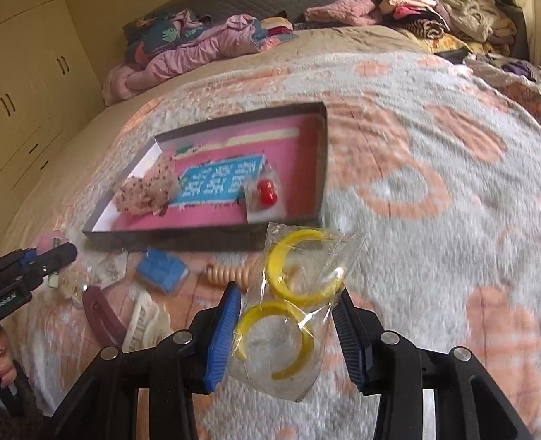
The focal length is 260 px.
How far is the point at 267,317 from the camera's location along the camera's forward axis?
0.110 meters

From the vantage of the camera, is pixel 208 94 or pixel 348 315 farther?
pixel 208 94

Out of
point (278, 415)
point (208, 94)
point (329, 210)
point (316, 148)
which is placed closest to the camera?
point (278, 415)

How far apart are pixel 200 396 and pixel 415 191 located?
0.844 ft

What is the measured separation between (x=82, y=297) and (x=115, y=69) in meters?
1.698

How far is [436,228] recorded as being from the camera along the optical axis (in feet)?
0.593

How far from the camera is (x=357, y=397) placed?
0.125m

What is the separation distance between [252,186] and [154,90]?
1.206m

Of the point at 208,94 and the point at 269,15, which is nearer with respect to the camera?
the point at 208,94

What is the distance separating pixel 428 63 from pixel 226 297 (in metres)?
0.720

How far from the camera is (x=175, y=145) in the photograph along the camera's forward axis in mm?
417

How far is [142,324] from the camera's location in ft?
0.589

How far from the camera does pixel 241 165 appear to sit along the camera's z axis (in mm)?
316

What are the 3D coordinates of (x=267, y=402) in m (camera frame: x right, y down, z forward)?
(-0.004, 0.122, 0.138)

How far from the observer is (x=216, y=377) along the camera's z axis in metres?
0.070

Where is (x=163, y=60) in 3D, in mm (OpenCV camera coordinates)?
(-613, -898, 1136)

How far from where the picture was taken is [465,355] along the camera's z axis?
2.21 inches

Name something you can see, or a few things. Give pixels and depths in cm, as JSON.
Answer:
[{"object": "small earring packet", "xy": [109, 268], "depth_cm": 24.4}, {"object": "maroon hair clip", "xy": [99, 314], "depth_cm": 20.3}]
